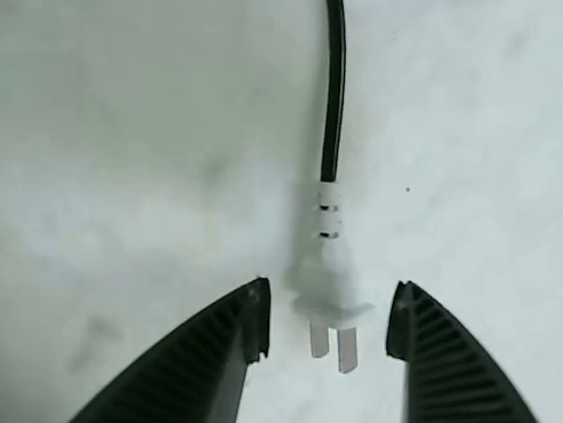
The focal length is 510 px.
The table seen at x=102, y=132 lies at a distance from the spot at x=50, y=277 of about 0.046 meters.
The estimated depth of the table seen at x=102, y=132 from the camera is 0.144 meters.
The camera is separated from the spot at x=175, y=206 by 0.150 meters.
